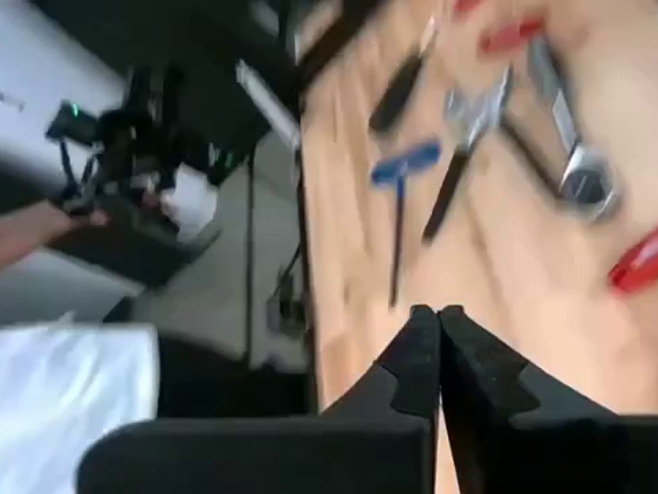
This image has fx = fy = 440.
[request] With respect to the TCP, which is closer, the wrench at (575, 169) or the hex key at (402, 169)?
A) the hex key
B) the wrench
[reply] B) the wrench
